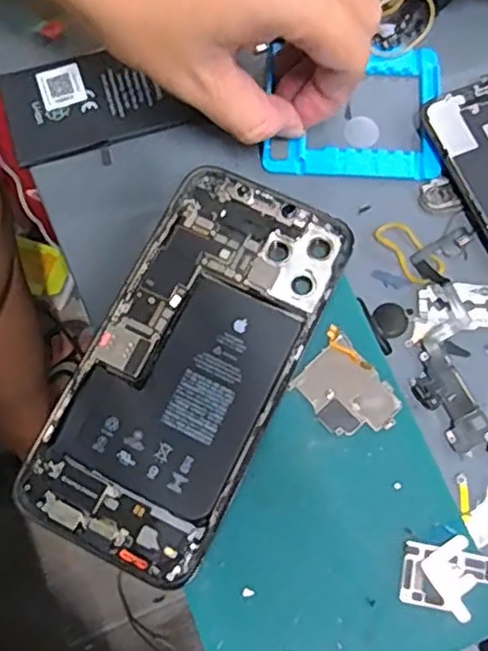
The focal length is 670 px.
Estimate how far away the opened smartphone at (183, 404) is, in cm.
26.6
